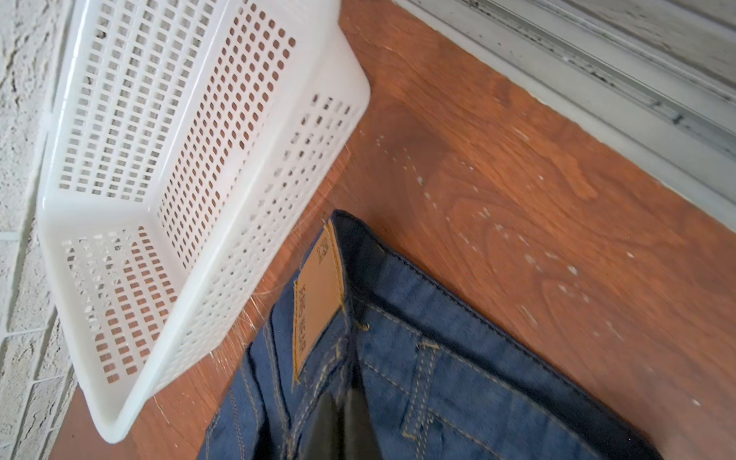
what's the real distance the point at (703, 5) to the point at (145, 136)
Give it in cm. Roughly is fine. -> 42 cm
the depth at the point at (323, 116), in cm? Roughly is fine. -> 18 cm
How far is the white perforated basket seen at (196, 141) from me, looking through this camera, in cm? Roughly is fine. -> 33 cm
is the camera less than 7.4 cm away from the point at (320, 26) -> no
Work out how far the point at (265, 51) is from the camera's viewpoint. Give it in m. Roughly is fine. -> 0.27 m
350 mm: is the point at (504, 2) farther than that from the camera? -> no
